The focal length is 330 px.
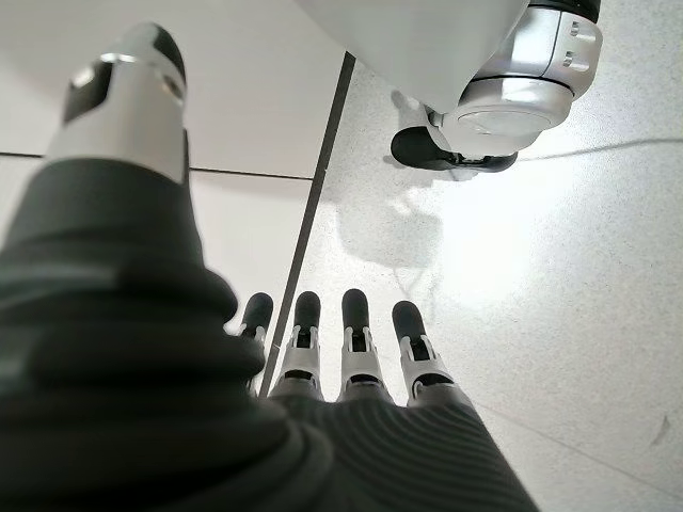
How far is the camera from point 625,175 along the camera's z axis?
19.60 inches

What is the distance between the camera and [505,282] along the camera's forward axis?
56.8cm

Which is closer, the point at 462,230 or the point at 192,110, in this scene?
the point at 192,110

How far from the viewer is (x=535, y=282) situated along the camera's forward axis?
55.4 centimetres

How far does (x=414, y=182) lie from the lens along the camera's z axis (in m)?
0.597

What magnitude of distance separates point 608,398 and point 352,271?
0.451 meters

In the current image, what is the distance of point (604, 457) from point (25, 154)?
839mm

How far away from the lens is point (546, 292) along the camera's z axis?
21.69 inches

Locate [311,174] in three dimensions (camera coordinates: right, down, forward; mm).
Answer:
(-14, -110, 572)

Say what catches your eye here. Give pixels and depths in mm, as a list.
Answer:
- floor (555, 276): 544 mm

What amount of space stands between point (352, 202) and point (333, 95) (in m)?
0.195

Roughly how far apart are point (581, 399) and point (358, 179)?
1.699ft

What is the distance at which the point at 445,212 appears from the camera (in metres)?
0.585

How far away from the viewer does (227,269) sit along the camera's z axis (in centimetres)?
44.9

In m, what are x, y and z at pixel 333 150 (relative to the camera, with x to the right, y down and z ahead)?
(0.027, -0.167, 0.636)

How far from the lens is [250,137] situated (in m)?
0.398

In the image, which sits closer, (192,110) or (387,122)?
(192,110)
